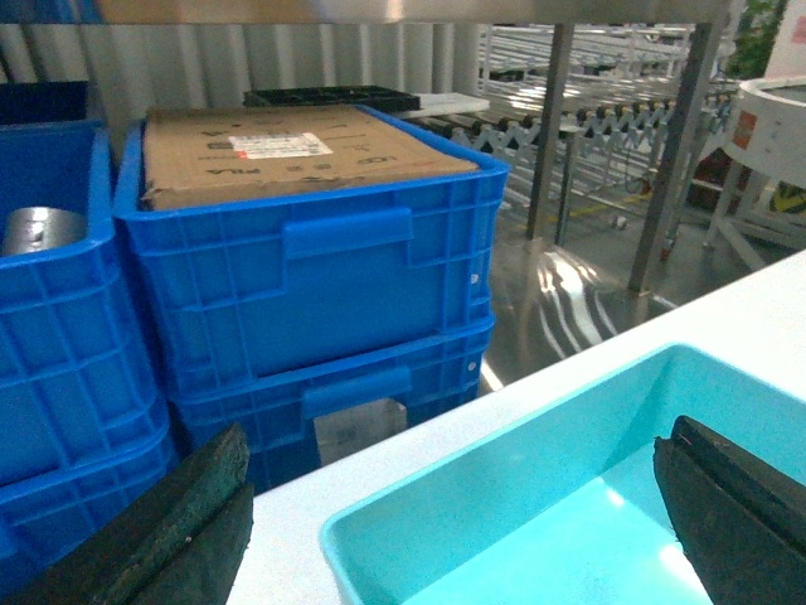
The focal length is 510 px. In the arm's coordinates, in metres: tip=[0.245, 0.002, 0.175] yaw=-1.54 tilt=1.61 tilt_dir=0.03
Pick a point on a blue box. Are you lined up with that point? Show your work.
Blue box: at (267, 286)
Where the gripper would land if it went straight down: (451, 585)
Gap right in the image ≈ -0.121 m
Gap up in the image ≈ 0.287 m
Image right, in the arm's axes = (cos(yaw), sin(yaw)) = (cos(-1.54), sin(-1.54)) = (0.031, -1.000)
Image up, in the arm's axes = (-sin(yaw), cos(yaw)) = (1.000, 0.031)
Move = gap right × image right + gap up × image up = -0.121 × (0.031, -1.000) + 0.287 × (1.000, 0.031) = (0.283, 0.130) m
Target = tip + move = (0.245, 0.002) + (0.283, 0.130) = (0.528, 0.132) m
Distance to move = √(0.283² + 0.130²) = 0.311 m
Lined up (within 0.02 m)? 0.311 ≥ 0.02, so no
